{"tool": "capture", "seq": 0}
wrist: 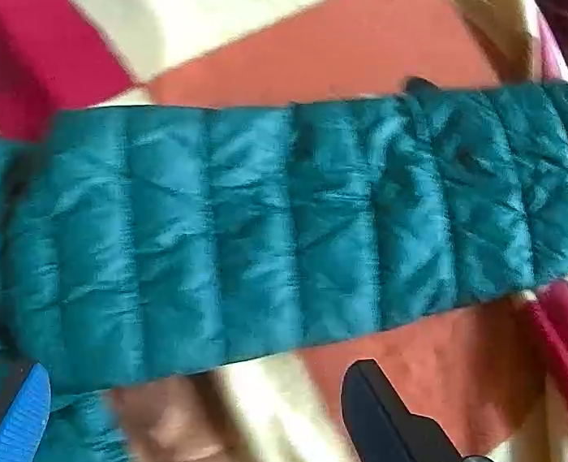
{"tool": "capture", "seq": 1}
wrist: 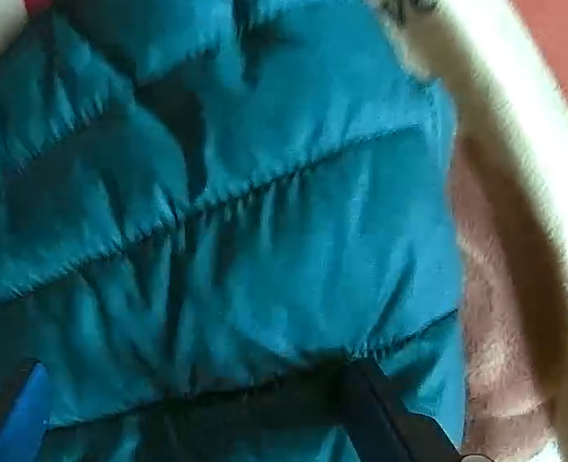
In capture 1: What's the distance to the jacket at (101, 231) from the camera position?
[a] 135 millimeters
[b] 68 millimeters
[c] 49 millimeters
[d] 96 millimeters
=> [a] 135 millimeters
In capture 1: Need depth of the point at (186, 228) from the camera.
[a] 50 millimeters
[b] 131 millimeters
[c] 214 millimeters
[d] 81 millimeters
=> [b] 131 millimeters
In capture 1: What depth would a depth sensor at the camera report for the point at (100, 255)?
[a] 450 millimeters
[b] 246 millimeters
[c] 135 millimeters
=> [c] 135 millimeters
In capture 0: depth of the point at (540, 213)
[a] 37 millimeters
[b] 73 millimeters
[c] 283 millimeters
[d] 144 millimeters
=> [c] 283 millimeters
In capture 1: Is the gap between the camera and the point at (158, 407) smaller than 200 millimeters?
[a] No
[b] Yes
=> [b] Yes
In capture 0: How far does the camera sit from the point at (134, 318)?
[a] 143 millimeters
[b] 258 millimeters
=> [b] 258 millimeters
